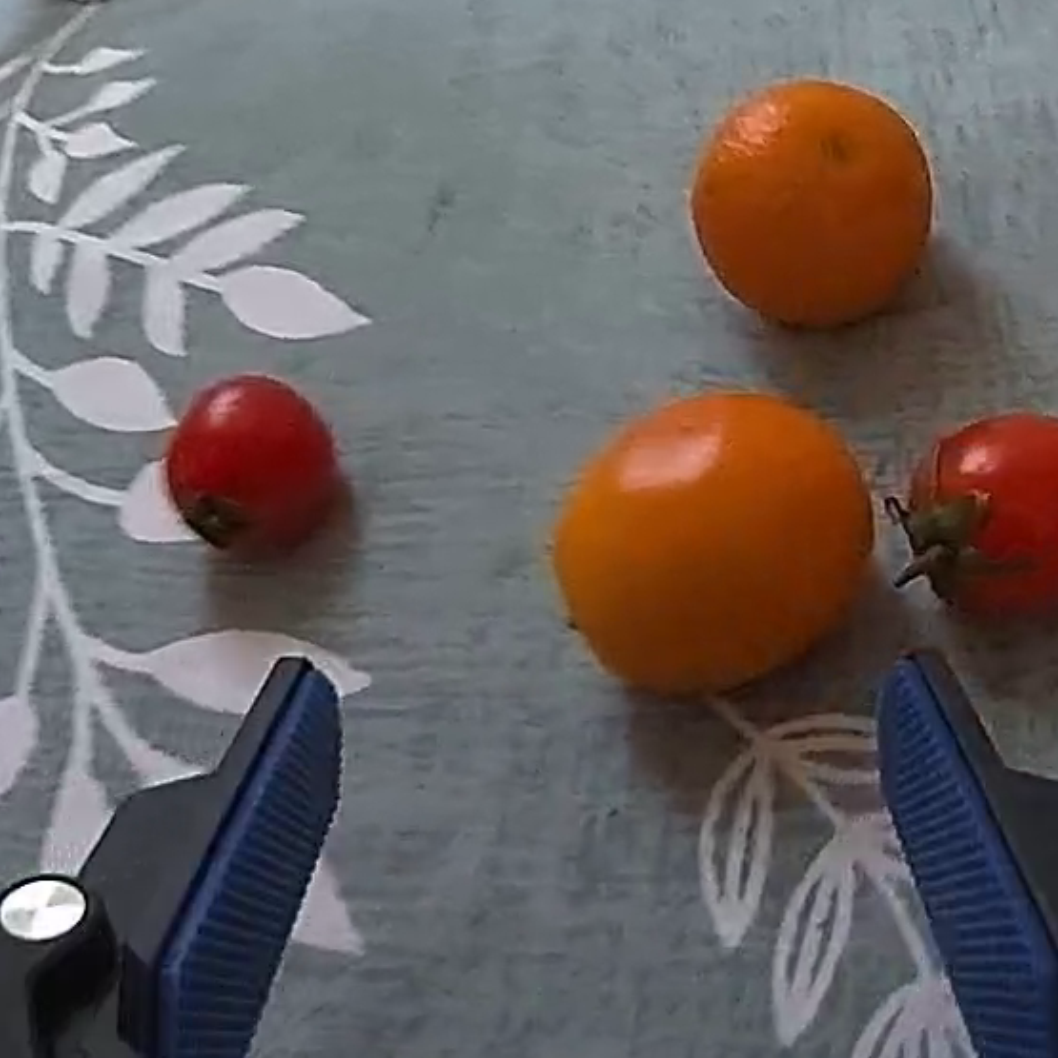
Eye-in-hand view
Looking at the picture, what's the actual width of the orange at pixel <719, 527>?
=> 4.1 centimetres or so.
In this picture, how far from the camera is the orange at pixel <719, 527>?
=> I'd estimate 14.0 centimetres.
